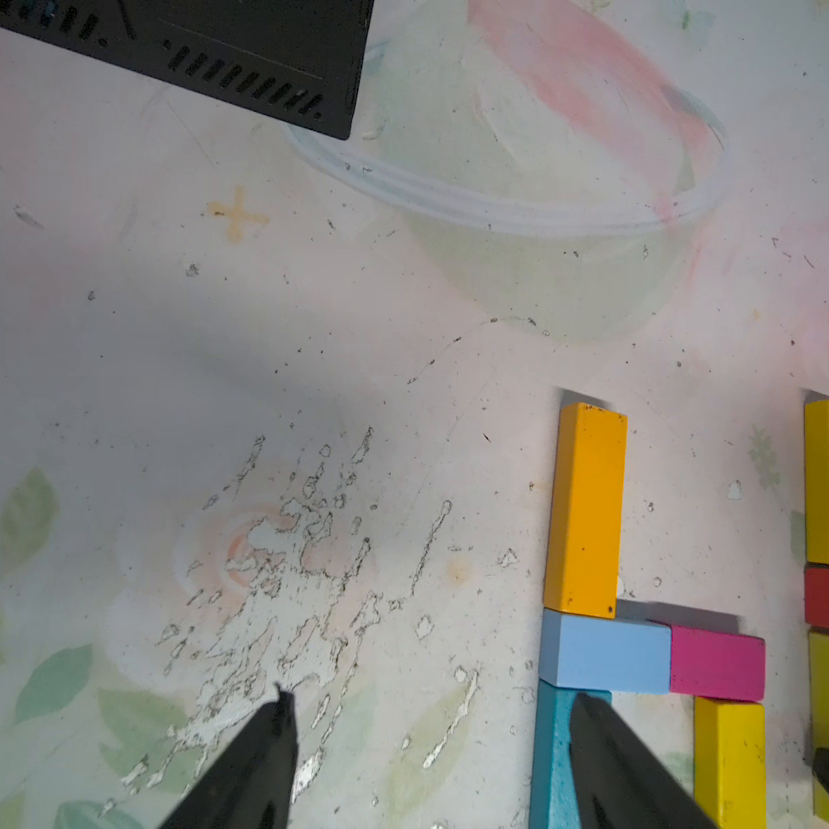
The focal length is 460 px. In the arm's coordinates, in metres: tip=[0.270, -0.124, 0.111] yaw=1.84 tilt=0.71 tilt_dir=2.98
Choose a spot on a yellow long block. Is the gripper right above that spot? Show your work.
Yellow long block: at (582, 528)
Spot straight below the gripper: (353, 605)
Offset right in the image ≈ 0.098 m
Offset up in the image ≈ 0.028 m
Image right, in the arm's axes = (cos(yaw), sin(yaw)) = (cos(1.84), sin(1.84)) = (-0.266, 0.964)
Image up, in the arm's axes = (-sin(yaw), cos(yaw)) = (-0.964, -0.266)
Move = offset right * image right + offset up * image up = 0.098 * (-0.266, 0.964) + 0.028 * (-0.964, -0.266) = (-0.053, 0.087) m
New position = tip + move = (0.270, -0.124) + (-0.053, 0.087) = (0.217, -0.037) m
Length of the move = sqrt((-0.053)^2 + 0.087^2) = 0.102 m
Lined up (within 0.02 m)? 0.102 >= 0.02, so no
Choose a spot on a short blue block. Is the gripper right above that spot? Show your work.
Short blue block: at (615, 654)
Spot straight below the gripper: (353, 605)
Offset right in the image ≈ 0.113 m
Offset up in the image ≈ -0.023 m
Image right, in the arm's axes = (cos(yaw), sin(yaw)) = (cos(1.84), sin(1.84)) = (-0.266, 0.964)
Image up, in the arm's axes = (-sin(yaw), cos(yaw)) = (-0.964, -0.266)
Move = offset right * image right + offset up * image up = 0.113 * (-0.266, 0.964) + (-0.023) * (-0.964, -0.266) = (-0.008, 0.115) m
New position = tip + move = (0.270, -0.124) + (-0.008, 0.115) = (0.262, -0.009) m
Length of the move = sqrt((-0.008)^2 + 0.115^2) = 0.115 m
Lined up (within 0.02 m)? 0.115 >= 0.02, so no
